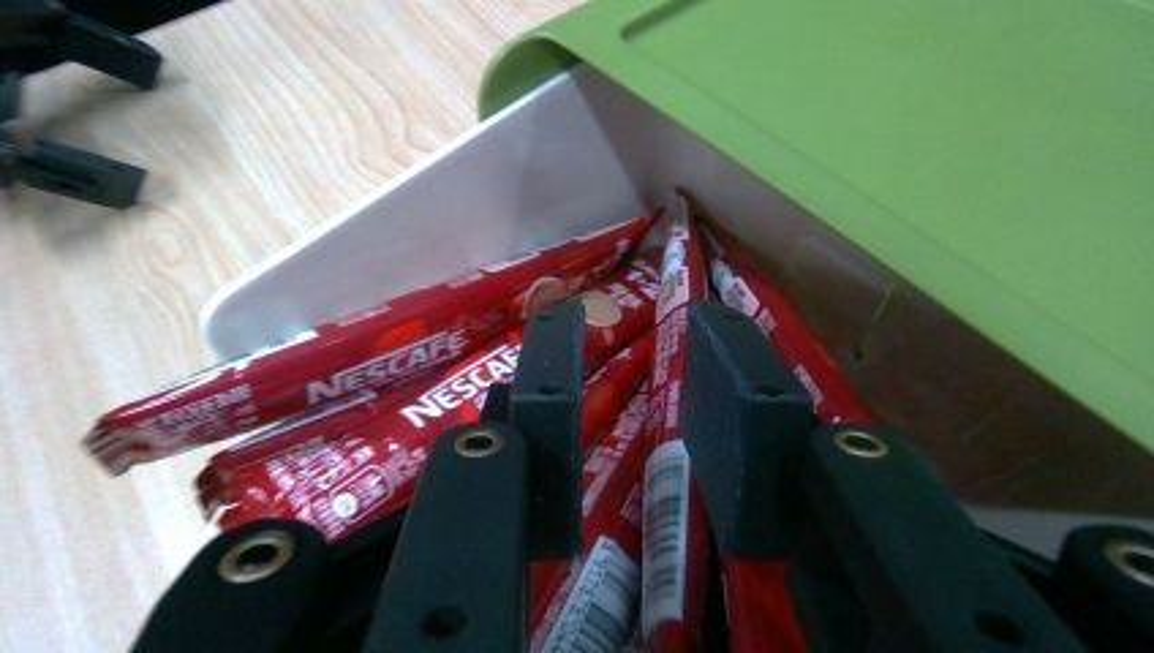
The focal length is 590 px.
What's the physical length of the red packet at (374,346)? Tell me briefly.
I'd guess 132 mm.
